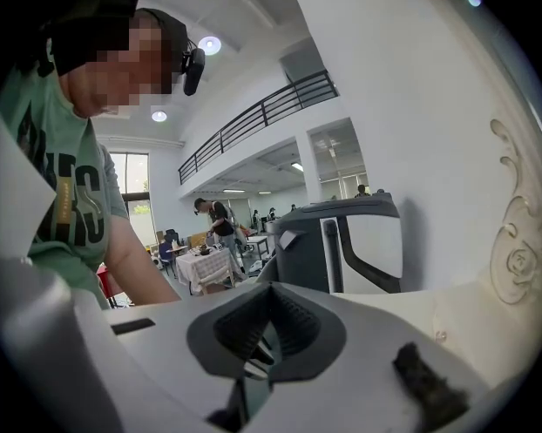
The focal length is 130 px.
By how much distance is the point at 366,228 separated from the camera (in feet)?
1.516

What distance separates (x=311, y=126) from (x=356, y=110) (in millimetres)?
796

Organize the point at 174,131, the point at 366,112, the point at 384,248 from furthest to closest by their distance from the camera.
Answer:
the point at 174,131 → the point at 366,112 → the point at 384,248

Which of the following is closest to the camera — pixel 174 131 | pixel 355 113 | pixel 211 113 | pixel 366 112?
pixel 366 112

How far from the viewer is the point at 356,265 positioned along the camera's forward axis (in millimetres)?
479

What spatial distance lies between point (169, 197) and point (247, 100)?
413.1 cm

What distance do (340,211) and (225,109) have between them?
176.11 inches

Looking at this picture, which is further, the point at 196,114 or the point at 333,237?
the point at 196,114

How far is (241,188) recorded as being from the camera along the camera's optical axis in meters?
5.242

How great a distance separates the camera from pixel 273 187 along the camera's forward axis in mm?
5500

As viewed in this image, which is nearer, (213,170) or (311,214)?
(311,214)

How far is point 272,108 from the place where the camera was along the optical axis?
8.314ft

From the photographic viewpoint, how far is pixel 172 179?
427.4cm

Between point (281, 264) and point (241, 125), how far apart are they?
360.4 centimetres

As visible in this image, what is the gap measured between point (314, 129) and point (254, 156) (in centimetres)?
141.7

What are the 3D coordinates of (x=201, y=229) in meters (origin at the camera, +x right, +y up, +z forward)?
(-2.844, -0.526, 5.020)

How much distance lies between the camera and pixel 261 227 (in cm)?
548.2

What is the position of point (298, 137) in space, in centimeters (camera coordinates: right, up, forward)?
(49.4, 144.3, 216.5)

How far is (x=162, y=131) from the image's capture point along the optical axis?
11.907 ft

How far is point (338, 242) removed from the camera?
20.31 inches

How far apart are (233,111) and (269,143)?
1.882 meters

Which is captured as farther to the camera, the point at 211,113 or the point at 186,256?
the point at 211,113

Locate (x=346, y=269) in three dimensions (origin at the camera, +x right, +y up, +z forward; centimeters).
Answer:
(32.7, -22.9, 50.0)
